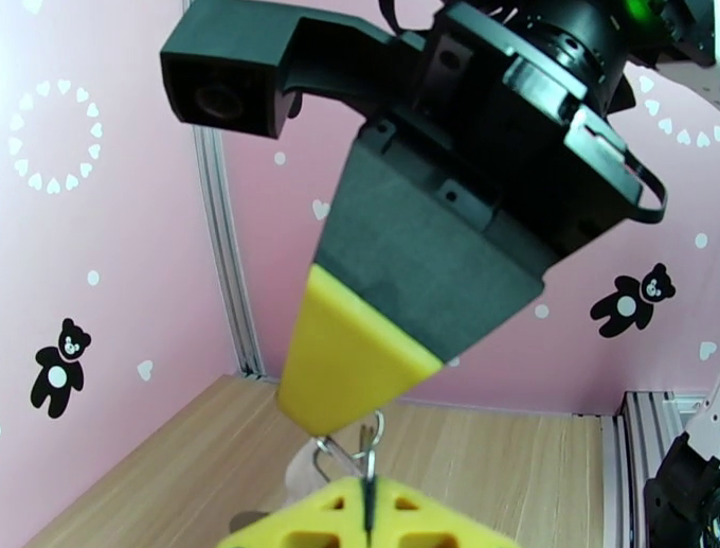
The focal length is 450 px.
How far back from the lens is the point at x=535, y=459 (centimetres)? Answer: Around 51.7 centimetres.
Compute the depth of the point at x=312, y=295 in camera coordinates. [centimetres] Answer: Around 9.4 centimetres.
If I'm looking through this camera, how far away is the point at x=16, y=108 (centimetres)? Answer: Around 43.6 centimetres.
